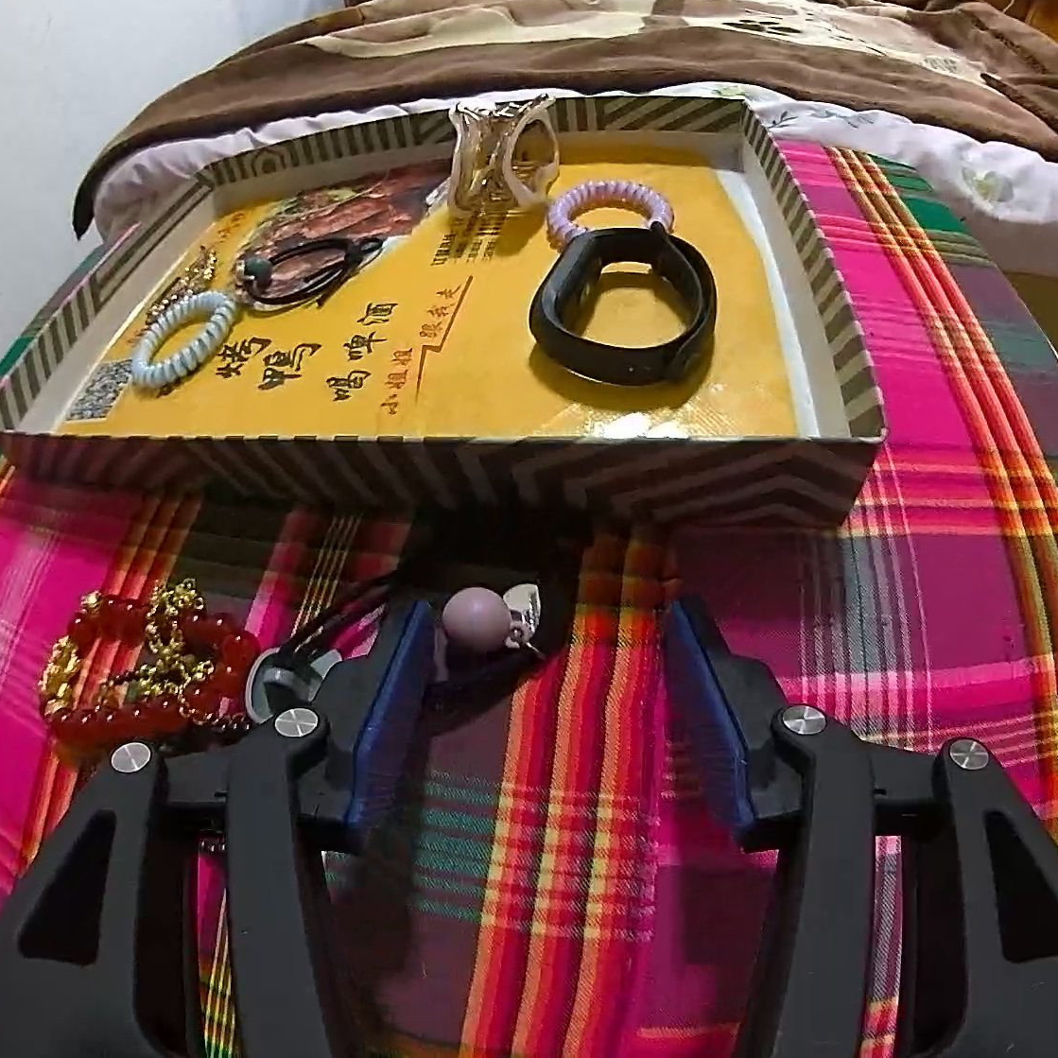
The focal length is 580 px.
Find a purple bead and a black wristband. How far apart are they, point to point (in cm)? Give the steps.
Purple bead: pixel (477, 620), depth ≈ 12.0 cm
Black wristband: pixel (671, 257), depth ≈ 18.4 cm
Offset across the image ≈ 11.7 cm
Depth offset = 18.4 - 12.0 = 6.4 cm
Distance = sqrt(offset across the image^2 + depth offset^2) = sqrt(11.7^2 + 6.4^2) = 13.3 cm
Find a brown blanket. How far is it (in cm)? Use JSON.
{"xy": [903, 48], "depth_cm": 74.1}
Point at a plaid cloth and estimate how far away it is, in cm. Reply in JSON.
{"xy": [550, 893], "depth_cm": 9.2}
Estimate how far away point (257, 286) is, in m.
0.23
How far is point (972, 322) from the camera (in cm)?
17.7
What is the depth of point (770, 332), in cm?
17.9
